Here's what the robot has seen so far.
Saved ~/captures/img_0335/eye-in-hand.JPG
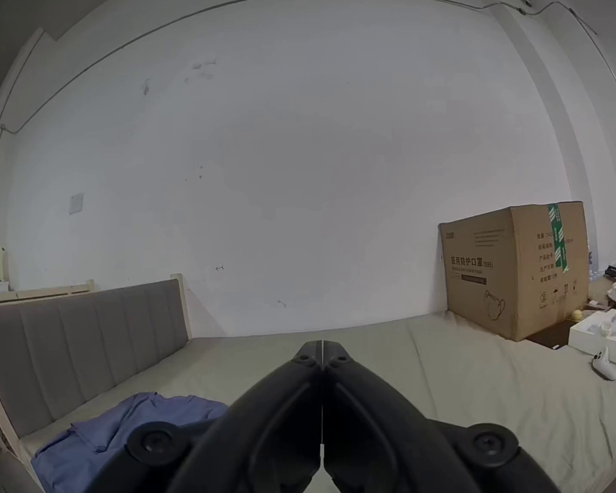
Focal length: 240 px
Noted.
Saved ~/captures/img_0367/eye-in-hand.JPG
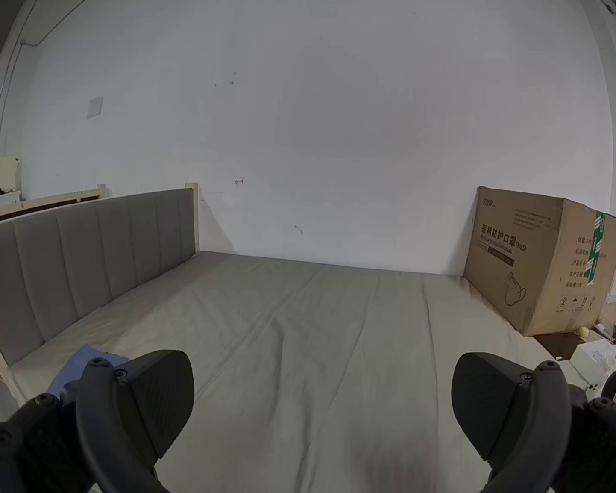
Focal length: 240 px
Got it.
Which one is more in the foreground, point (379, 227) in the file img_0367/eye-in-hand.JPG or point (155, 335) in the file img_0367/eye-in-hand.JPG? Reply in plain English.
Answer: Point (155, 335) in the file img_0367/eye-in-hand.JPG is the nearer one.
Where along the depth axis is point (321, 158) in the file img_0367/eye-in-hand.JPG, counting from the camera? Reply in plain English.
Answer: 1.13 m, roughly.
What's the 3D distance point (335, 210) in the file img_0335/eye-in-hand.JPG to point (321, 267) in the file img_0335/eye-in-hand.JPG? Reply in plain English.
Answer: The distance is about 0.31 m.
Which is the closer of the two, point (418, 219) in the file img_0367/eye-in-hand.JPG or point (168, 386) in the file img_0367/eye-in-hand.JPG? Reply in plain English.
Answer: Point (168, 386) in the file img_0367/eye-in-hand.JPG.
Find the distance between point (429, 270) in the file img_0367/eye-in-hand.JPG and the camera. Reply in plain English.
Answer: 1.20 m from the camera.
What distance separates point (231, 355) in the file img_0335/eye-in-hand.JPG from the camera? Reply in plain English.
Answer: I'd say 1.00 m.
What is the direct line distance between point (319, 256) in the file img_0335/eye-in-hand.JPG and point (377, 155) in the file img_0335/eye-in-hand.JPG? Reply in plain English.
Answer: About 0.66 m.
